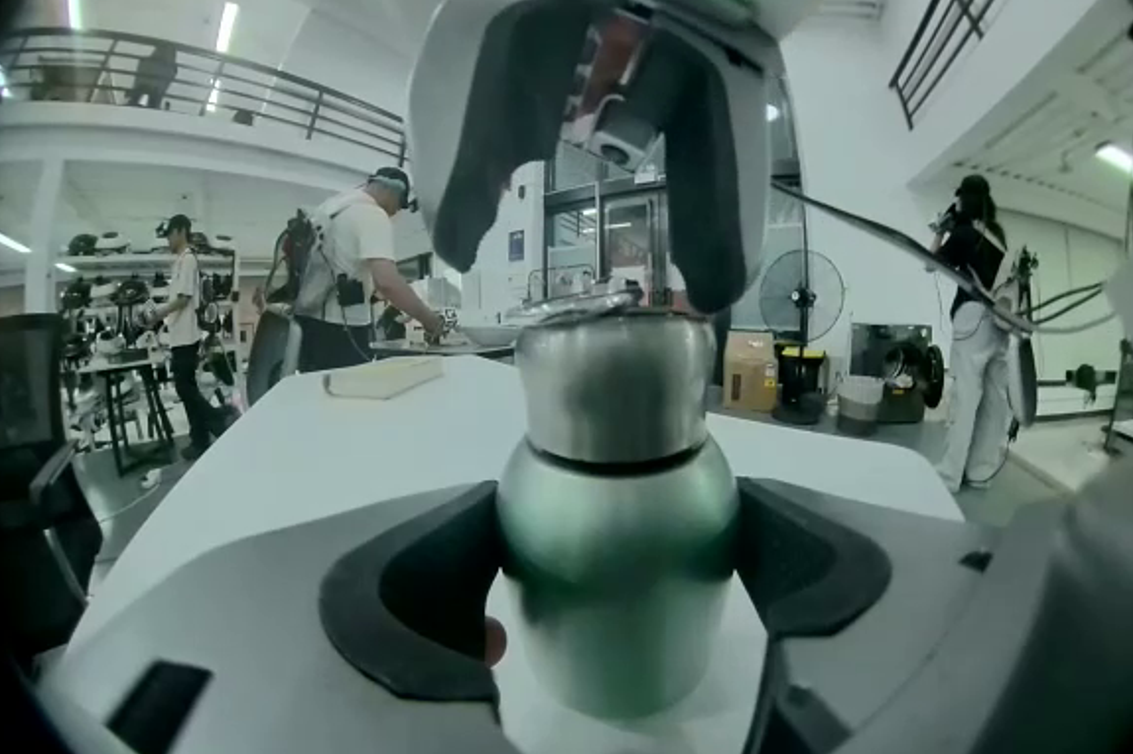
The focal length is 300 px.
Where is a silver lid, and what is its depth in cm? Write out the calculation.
Position in the image: (613, 386)
Edges: (611, 314), (620, 464)
Apparent size = √((620 - 611)² + (464 - 314)²) = 150 px
Actual size ≈ 3.4 cm
Depth = focal length × actual size / apparent size = 300 × 3.4 / 150 = 6.8 cm
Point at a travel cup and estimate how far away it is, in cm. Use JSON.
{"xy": [613, 550], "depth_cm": 6.0}
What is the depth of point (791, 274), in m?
2.384
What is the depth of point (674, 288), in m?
3.488
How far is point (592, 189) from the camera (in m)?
3.753
